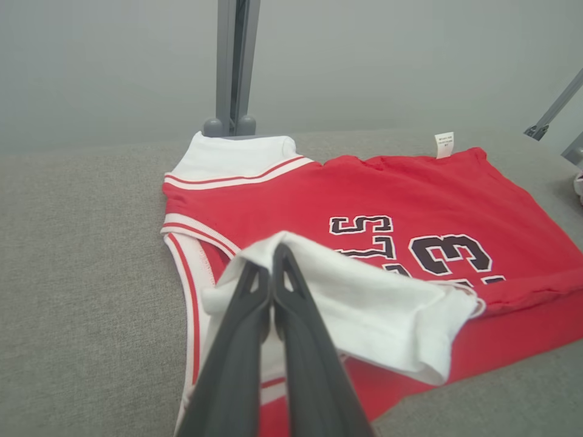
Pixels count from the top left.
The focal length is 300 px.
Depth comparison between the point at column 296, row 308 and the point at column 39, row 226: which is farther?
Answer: the point at column 39, row 226
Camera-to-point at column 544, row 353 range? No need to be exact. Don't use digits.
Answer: twenty-four centimetres
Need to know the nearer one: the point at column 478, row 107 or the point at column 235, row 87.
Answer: the point at column 235, row 87
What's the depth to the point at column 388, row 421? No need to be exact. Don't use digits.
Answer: eighteen centimetres
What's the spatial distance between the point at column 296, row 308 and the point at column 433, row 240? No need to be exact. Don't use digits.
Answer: twenty-five centimetres
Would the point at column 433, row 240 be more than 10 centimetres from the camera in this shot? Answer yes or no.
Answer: yes
